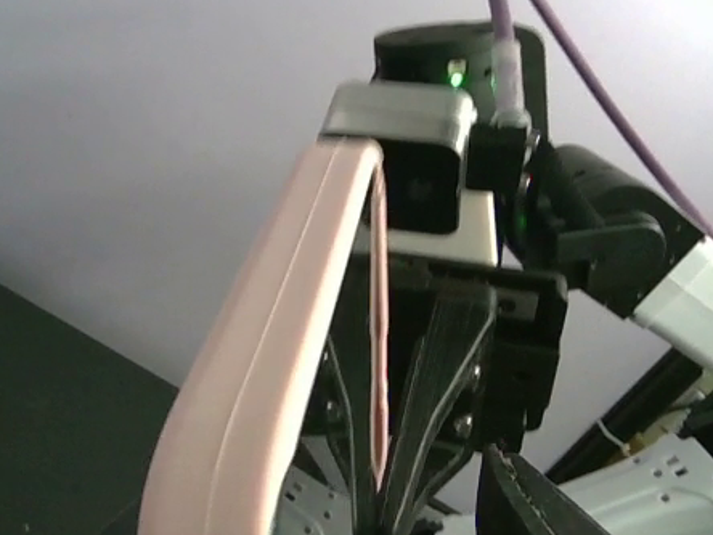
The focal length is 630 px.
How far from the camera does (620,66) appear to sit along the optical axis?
24.01 inches

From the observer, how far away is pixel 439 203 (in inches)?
7.60

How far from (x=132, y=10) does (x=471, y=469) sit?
629 millimetres

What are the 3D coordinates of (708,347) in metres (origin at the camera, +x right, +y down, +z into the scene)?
(0.192, 0.044, 0.343)

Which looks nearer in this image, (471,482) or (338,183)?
(338,183)

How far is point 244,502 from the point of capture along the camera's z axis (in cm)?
5.1

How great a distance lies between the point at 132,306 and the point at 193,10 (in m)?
0.318

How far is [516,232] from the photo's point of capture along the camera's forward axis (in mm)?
310

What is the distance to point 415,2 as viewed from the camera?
0.590m

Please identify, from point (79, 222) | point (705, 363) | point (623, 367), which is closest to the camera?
point (705, 363)

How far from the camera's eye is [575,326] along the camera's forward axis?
72.6 centimetres

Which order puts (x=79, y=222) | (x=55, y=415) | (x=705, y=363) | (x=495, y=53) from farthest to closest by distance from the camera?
(x=79, y=222) > (x=55, y=415) > (x=705, y=363) > (x=495, y=53)

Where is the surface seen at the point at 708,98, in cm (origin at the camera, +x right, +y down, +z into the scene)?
(34.7, -16.6, 62.2)

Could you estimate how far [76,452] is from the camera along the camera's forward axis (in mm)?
509

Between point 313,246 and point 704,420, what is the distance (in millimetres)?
431

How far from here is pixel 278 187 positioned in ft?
2.137

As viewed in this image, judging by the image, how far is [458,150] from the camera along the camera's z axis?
175 millimetres

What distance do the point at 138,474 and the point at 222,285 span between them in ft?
0.741

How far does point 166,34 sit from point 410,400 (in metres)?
0.528

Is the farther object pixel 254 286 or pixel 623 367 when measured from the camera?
pixel 623 367

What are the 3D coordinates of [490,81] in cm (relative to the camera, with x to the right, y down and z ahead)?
(5.2, -7.2, 24.5)

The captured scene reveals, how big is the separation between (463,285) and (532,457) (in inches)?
25.60

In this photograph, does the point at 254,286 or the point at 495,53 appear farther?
the point at 495,53
